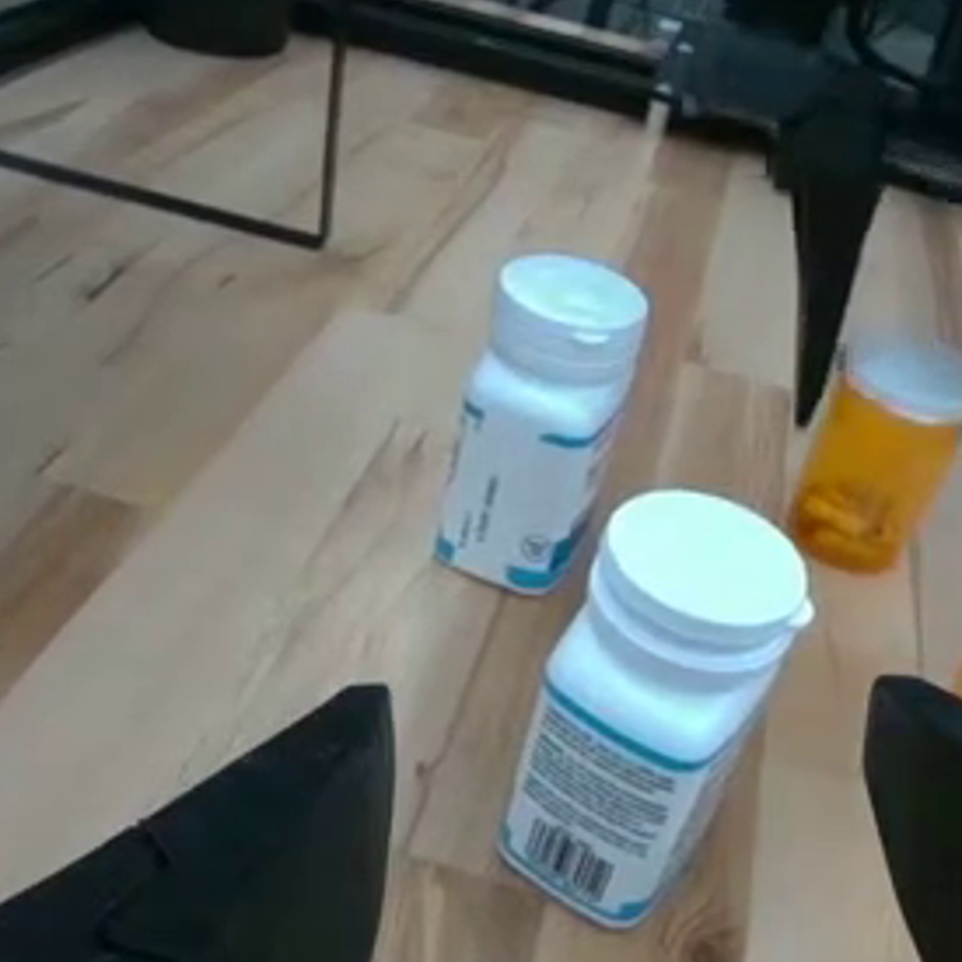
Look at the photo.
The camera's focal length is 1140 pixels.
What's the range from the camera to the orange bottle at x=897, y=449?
13.6 inches

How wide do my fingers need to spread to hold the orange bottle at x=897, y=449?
1.6 inches

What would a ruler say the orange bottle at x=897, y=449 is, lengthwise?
3.1 inches

